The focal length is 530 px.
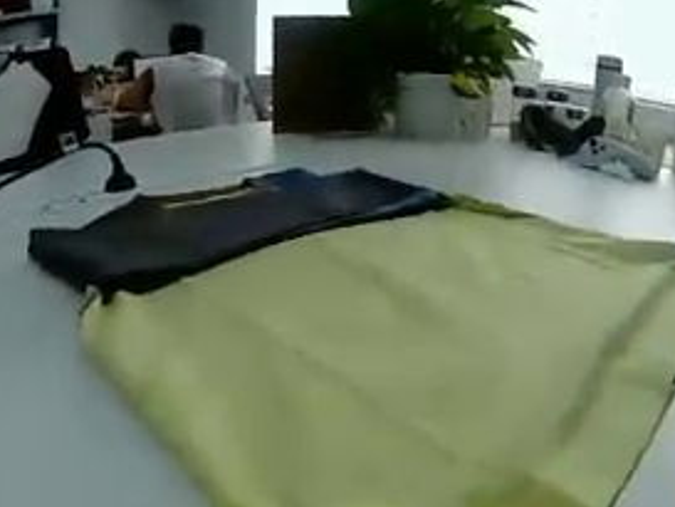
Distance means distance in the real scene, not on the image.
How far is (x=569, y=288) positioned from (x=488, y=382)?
122 millimetres

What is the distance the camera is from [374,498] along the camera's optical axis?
0.14m

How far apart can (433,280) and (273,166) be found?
16.40 inches

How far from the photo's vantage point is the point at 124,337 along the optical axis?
8.77 inches

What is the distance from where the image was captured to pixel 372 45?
0.99 m

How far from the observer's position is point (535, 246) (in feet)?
1.17

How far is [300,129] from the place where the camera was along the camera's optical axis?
3.541 ft

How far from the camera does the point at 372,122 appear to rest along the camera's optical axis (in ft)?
3.66

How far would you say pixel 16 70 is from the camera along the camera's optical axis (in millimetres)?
982

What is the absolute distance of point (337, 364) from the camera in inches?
8.10

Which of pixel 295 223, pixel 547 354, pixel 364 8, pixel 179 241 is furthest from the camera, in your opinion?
pixel 364 8

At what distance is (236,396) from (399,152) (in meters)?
0.67

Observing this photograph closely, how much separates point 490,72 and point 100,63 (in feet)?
15.27

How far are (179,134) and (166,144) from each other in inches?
7.43

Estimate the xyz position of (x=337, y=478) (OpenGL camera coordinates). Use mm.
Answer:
(0, -67, -144)

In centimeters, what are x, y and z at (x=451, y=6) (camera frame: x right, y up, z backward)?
(21.0, 48.5, -91.1)

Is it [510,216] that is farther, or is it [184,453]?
[510,216]

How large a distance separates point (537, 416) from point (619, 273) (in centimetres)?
18.4

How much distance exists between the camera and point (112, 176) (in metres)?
0.55

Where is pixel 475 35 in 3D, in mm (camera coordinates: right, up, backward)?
(257, 425, -916)

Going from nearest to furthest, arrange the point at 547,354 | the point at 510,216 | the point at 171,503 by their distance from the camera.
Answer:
the point at 171,503 → the point at 547,354 → the point at 510,216

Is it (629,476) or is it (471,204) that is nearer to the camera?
(629,476)
